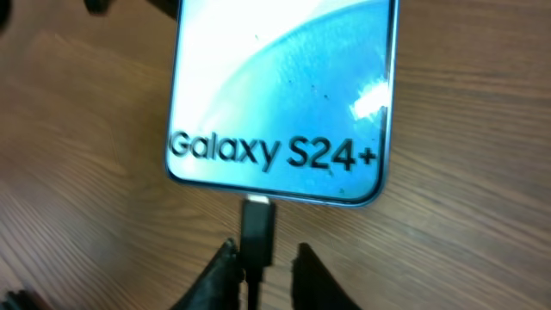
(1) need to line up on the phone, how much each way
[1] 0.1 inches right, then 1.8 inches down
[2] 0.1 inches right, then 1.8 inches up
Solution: [2] 0.1 inches right, then 1.8 inches up
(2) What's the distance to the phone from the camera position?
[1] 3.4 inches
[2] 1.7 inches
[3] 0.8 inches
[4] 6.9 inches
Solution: [1] 3.4 inches
